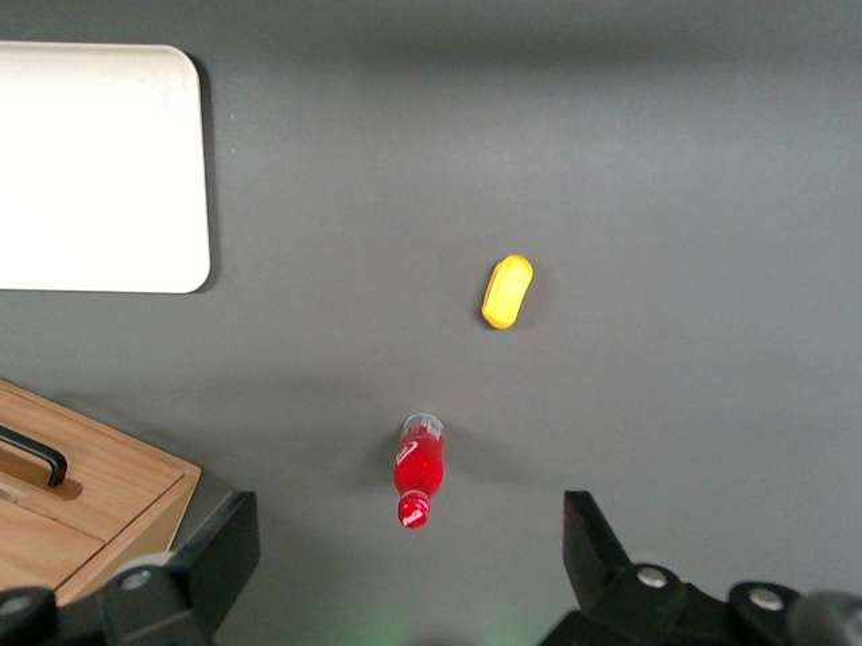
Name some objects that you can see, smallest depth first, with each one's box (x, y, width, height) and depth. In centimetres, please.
red bottle: [393, 415, 51, 114]; 51.2 cm
wooden drawer box: [0, 381, 201, 223]; 54.4 cm
yellow block: [482, 254, 51, 76]; 56.4 cm
white tray: [0, 42, 210, 251]; 58.0 cm

